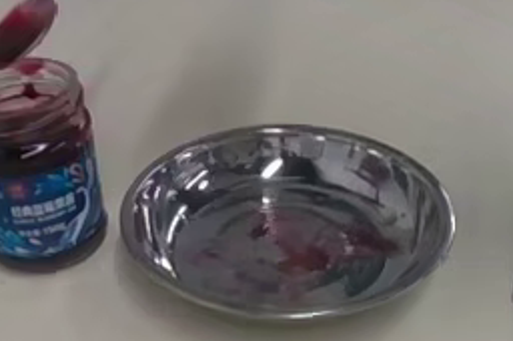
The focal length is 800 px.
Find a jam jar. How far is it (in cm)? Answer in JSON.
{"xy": [27, 143], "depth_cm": 30.8}
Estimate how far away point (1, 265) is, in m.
0.352
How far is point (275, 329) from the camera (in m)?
0.308
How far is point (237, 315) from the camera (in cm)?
29.4
